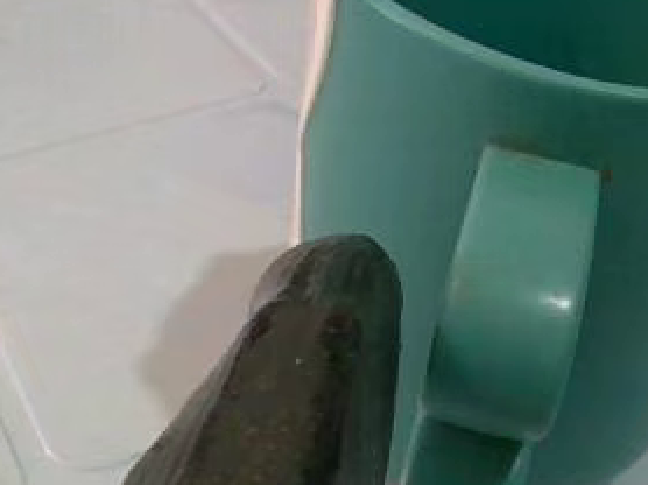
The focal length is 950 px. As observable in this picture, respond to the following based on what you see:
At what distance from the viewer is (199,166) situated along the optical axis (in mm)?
264

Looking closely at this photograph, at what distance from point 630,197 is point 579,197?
14 mm

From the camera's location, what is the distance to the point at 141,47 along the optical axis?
319 millimetres

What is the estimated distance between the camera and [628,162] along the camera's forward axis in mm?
118

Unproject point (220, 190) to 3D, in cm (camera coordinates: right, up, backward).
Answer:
(-2.6, 1.4, -25.6)

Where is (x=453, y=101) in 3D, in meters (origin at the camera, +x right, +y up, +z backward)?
(0.017, 0.018, -0.122)

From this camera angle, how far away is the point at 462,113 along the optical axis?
0.401ft

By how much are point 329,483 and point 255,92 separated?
9.80 inches

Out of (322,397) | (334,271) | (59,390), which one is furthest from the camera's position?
(59,390)

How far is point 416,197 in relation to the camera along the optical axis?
0.133 metres

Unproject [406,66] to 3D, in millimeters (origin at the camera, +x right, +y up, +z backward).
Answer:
(11, 23, -127)

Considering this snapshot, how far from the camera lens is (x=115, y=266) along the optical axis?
0.225 meters

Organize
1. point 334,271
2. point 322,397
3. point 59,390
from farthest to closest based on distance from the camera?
point 59,390, point 334,271, point 322,397

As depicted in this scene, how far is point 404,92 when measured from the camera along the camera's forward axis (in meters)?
0.128

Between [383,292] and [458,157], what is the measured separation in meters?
0.037

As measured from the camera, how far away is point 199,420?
69 millimetres

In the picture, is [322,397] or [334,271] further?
[334,271]

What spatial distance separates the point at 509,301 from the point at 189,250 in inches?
5.74

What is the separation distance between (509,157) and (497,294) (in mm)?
28

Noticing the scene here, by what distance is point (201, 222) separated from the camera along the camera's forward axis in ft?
0.797
